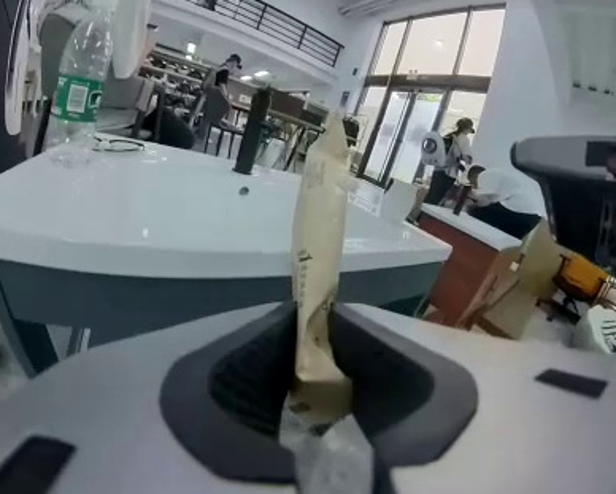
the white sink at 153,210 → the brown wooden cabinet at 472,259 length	1.075 metres
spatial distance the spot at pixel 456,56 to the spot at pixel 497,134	2.035 metres
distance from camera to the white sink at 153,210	0.223 metres
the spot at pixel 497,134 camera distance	2.777 metres
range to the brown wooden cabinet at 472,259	0.893 metres
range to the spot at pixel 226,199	0.328 metres
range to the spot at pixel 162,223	0.209 metres
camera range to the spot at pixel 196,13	3.153 metres
